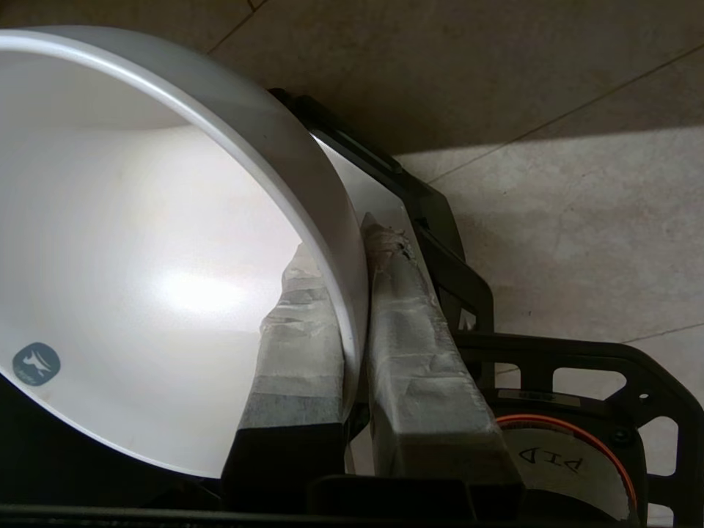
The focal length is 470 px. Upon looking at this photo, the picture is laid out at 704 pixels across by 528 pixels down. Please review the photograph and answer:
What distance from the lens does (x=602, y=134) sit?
601mm

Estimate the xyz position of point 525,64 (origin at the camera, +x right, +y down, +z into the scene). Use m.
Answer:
(0.210, -0.244, 0.595)

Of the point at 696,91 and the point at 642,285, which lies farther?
the point at 642,285

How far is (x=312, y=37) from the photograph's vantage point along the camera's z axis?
65.8 cm

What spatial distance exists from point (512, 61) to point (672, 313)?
1.299ft

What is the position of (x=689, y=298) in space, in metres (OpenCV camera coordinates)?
(0.438, 0.045, 0.650)

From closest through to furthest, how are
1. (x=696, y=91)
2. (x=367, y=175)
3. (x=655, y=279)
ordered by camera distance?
1. (x=367, y=175)
2. (x=696, y=91)
3. (x=655, y=279)

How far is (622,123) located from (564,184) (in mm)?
93

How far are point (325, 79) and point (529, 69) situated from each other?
0.880ft

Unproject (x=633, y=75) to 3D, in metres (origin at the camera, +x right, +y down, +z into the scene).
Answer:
(0.321, -0.216, 0.567)

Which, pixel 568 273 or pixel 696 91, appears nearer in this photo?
pixel 696 91

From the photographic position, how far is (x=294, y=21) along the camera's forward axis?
0.658m

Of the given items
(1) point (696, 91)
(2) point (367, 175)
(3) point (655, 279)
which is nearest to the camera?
(2) point (367, 175)

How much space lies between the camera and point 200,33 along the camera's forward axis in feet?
2.305

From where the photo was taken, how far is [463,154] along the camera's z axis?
66.1 centimetres

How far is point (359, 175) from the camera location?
452mm

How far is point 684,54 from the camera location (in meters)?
0.547

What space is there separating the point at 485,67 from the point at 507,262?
0.881 ft

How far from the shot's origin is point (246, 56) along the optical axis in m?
0.696

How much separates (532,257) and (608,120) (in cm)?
19.6

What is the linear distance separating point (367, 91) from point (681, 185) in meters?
0.407

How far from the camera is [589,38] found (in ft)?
1.857

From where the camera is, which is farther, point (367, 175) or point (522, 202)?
point (522, 202)
